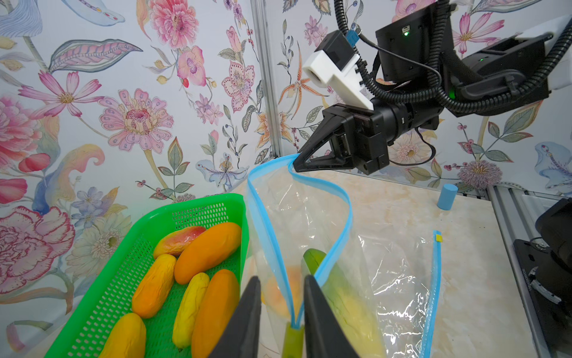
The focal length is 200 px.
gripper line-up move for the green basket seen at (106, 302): left by 294 millimetres, down by 239 millimetres
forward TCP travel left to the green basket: 145 millimetres
